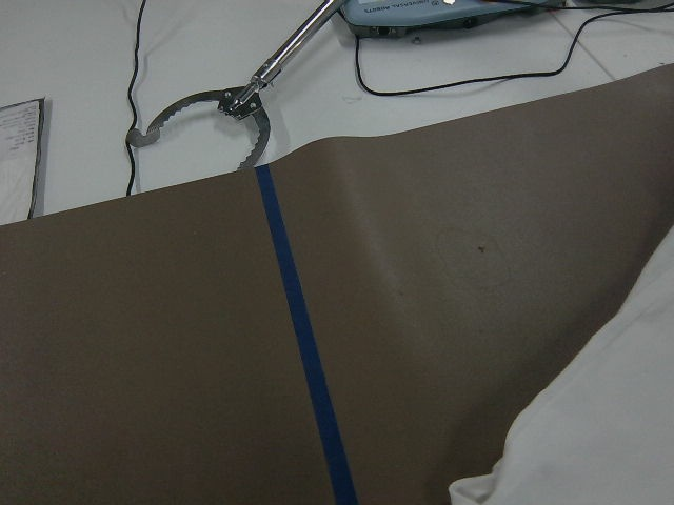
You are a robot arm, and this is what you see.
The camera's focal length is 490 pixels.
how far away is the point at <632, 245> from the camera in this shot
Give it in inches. 12.0 inches
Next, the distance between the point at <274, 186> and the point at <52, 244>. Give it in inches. 6.1 inches
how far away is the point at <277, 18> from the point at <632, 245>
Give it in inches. 21.3 inches
